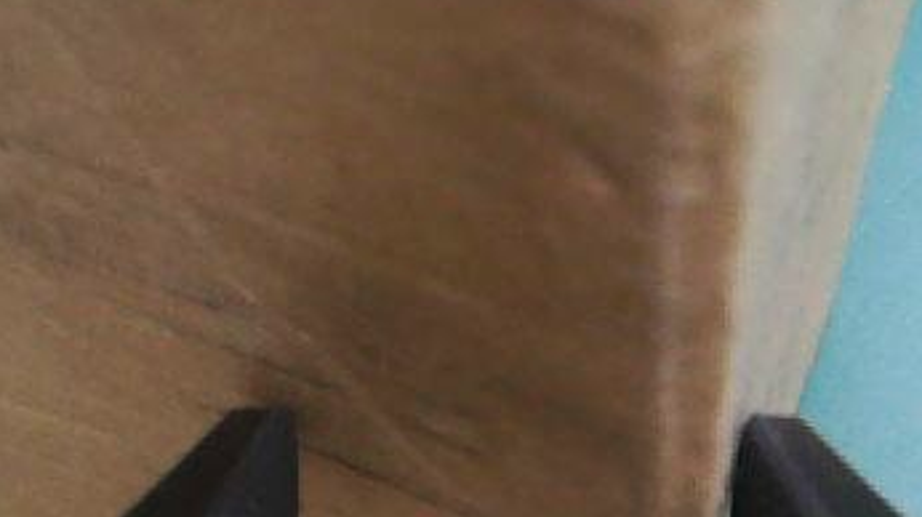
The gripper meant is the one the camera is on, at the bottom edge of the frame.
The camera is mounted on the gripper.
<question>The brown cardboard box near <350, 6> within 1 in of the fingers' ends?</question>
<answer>No.</answer>
